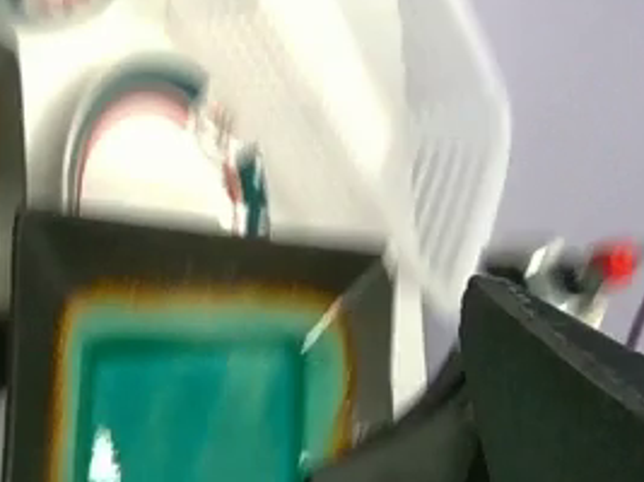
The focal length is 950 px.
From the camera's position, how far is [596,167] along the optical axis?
34.02 inches

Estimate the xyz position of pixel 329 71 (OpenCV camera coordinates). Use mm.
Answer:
(4, -139, 770)

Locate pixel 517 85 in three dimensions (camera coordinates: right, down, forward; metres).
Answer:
(0.183, -0.149, 0.915)

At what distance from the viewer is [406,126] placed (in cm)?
86.5

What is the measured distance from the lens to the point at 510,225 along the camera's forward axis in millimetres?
899

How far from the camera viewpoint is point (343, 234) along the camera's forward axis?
70.3 centimetres

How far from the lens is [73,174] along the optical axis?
1.761 ft

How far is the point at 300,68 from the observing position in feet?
1.92

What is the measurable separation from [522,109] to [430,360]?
0.25 metres

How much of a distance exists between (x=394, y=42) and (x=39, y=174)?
429 millimetres

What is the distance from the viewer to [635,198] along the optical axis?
0.84m

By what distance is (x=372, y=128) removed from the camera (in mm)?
819

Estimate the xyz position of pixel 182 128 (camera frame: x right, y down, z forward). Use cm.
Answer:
(-9.5, -7.6, 62.9)

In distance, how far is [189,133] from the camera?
63.6cm
